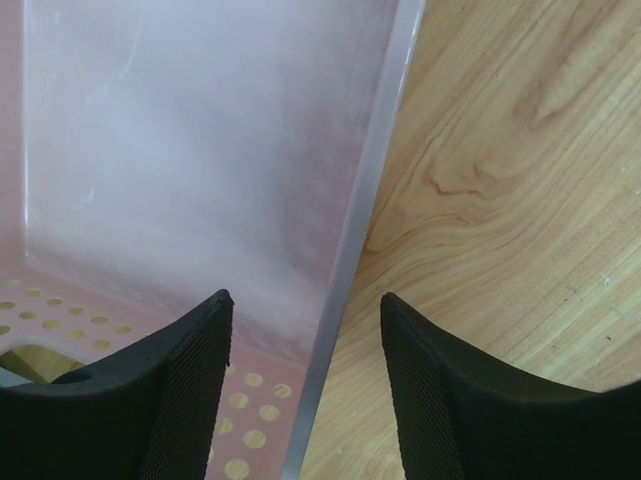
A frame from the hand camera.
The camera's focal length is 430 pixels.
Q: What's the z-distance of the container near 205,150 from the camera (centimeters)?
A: The container near 205,150 is at a depth of 20.3cm.
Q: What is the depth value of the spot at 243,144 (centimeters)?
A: In camera coordinates, the spot at 243,144 has a depth of 19.8cm.
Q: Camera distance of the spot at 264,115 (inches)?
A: The distance between the lens and the spot at 264,115 is 7.5in.
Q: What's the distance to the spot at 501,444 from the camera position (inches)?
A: The spot at 501,444 lies at roughly 2.3in from the camera.
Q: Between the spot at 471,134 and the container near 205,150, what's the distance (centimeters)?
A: The estimated distance from the container near 205,150 to the spot at 471,134 is 11.8cm.
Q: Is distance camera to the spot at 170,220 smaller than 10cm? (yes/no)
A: no
